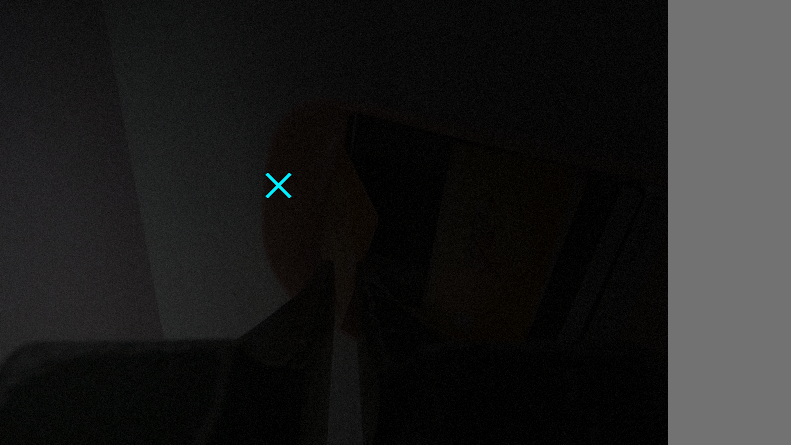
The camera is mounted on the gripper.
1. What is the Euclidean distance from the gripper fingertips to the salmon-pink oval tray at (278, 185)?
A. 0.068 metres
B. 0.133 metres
A. 0.068 metres
